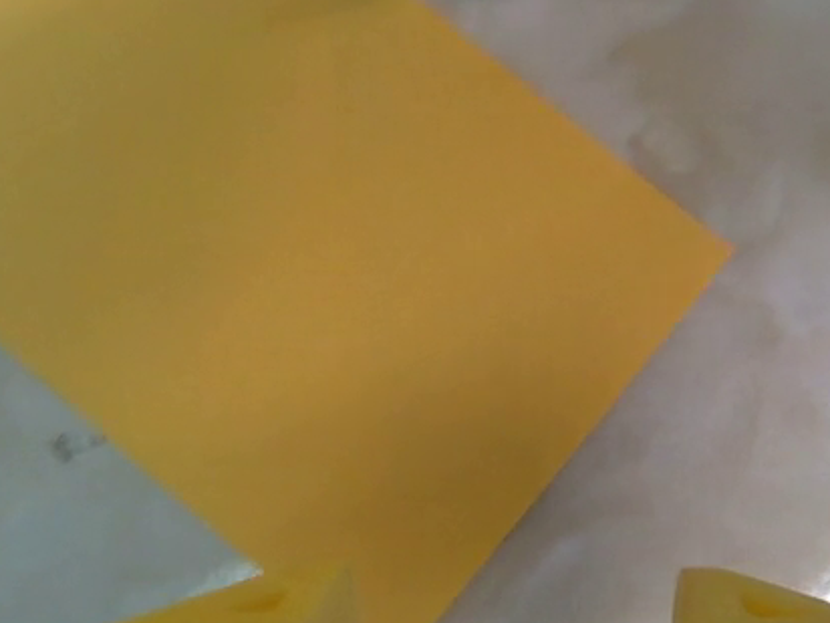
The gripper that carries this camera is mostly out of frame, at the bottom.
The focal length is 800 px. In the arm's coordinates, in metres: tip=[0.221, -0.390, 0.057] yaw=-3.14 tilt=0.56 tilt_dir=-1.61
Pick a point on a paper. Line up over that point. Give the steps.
Paper: at (341, 281)
Going straight down, the gripper lands at: (506, 534)
Offset right in the image ≈ -0.030 m
Offset up in the image ≈ 0.045 m
Image right, in the arm's axes = (cos(yaw), sin(yaw)) = (cos(-3.14), sin(-3.14)) = (-1.000, -0.002)
Image up, in the arm's axes = (-sin(yaw), cos(yaw)) = (0.002, -1.000)
Move = offset right × image right + offset up × image up = -0.030 × (-1.000, -0.002) + 0.045 × (0.002, -1.000) = (0.030, -0.045) m
Goal = tip + move = (0.221, -0.390) + (0.030, -0.045) = (0.251, -0.435) m
Distance to move = √(0.030² + (-0.045)²) = 0.054 m
Lined up already (within 0.02 m)? 0.054 ≥ 0.02, so no
